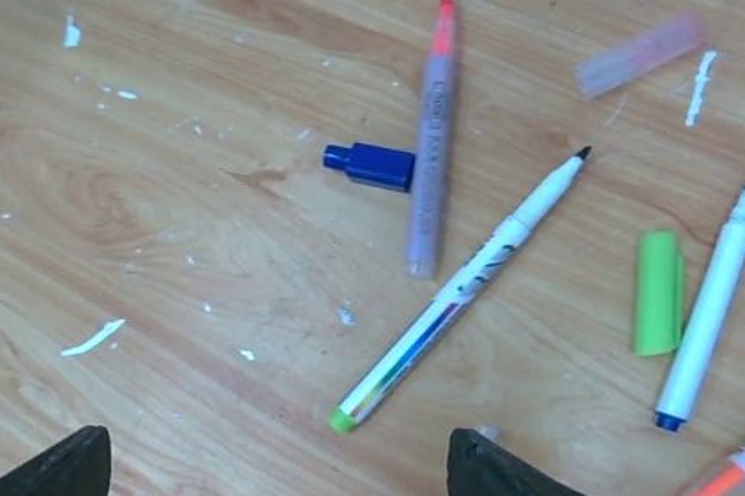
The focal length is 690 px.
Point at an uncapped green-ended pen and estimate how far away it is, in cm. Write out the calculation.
Pixel: (463, 288)
Edge pixels: (336, 430), (585, 150)
Apparent size = sqrt((585 - 336)^2 + (430 - 150)^2) = 375 px
Real size ≈ 13.2 cm
Distance from the camera = focal length * real size / apparent size = 690 * 13.2 / 375 = 24.3 cm
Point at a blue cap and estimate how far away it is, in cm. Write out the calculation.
Pixel: (371, 165)
Edge pixels: (324, 155), (413, 173)
Apparent size = sqrt((413 - 324)^2 + (173 - 155)^2) = 91 px
Real size ≈ 3.4 cm
Distance from the camera = focal length * real size / apparent size = 690 * 3.4 / 91 = 25.8 cm
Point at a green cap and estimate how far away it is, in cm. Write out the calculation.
Pixel: (659, 290)
Edge pixels: (658, 230), (658, 355)
Apparent size = 355 - 230 = 125 px
Real size ≈ 4.2 cm
Distance from the camera = focal length * real size / apparent size = 690 * 4.2 / 125 = 23.2 cm
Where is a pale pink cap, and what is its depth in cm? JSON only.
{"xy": [641, 53], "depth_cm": 23.1}
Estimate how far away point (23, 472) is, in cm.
11.4
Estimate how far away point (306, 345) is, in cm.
27.1
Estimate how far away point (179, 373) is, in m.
0.29
